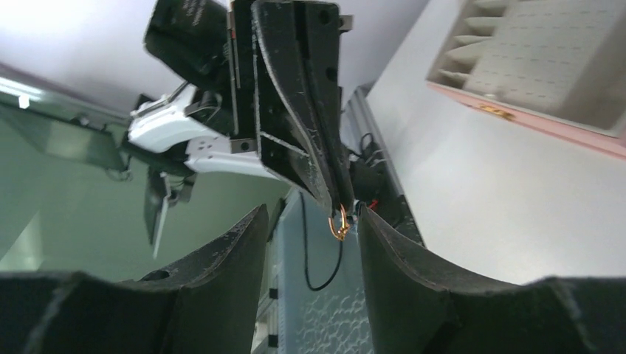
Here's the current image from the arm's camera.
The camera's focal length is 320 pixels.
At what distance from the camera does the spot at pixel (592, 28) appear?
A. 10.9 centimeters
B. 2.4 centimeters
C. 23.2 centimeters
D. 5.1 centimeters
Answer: C
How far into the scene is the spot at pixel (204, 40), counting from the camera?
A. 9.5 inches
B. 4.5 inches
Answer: A
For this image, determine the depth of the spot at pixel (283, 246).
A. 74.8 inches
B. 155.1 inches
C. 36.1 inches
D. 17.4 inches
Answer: C
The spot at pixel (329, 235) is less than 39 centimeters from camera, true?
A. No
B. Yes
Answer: A
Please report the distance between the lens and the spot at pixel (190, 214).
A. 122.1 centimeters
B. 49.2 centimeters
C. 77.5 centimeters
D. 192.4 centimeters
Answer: A
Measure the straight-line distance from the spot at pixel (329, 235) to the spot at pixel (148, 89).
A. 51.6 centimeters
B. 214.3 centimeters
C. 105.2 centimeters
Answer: A
